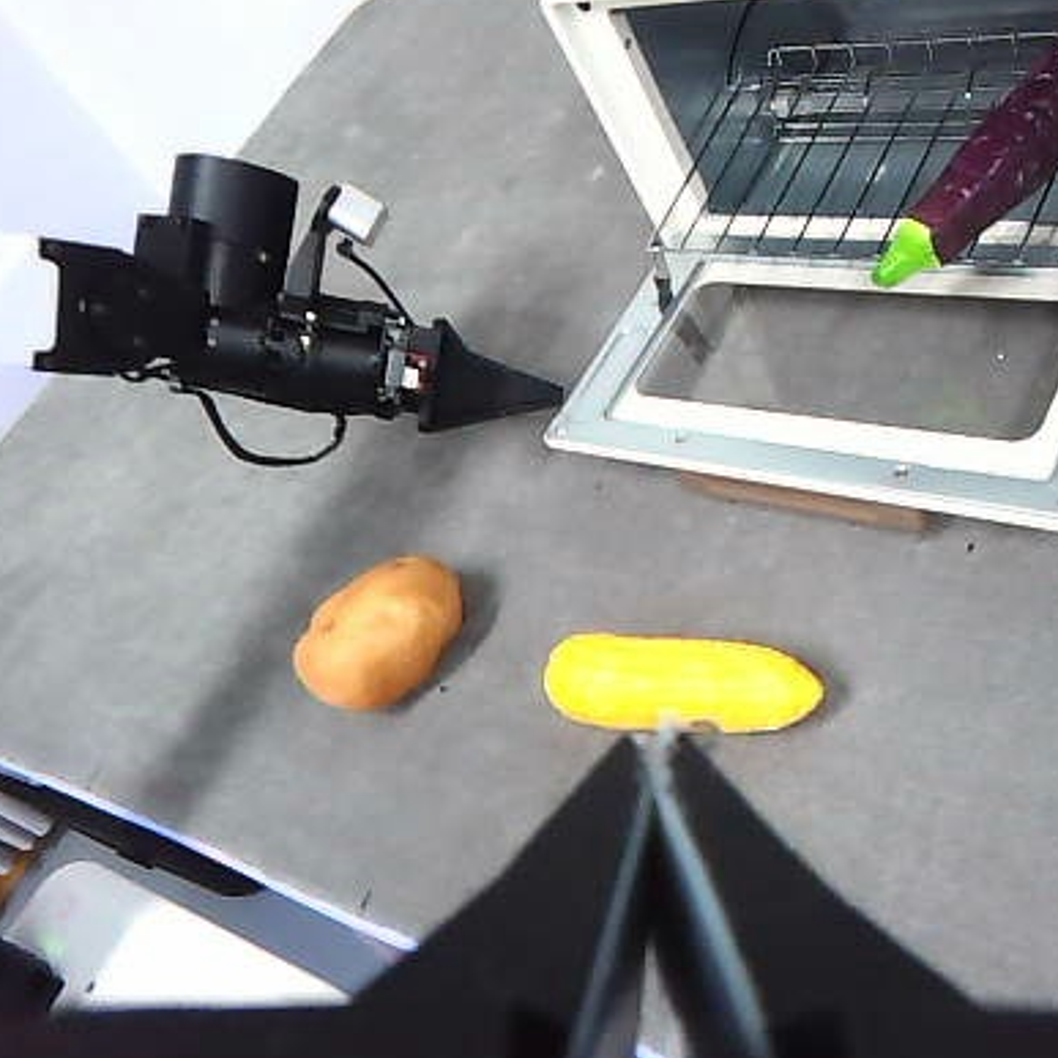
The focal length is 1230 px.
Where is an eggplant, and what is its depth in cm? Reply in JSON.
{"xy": [1021, 135], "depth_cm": 54.6}
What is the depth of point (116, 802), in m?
0.692
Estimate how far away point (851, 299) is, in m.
0.680
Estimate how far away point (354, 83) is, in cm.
108.5
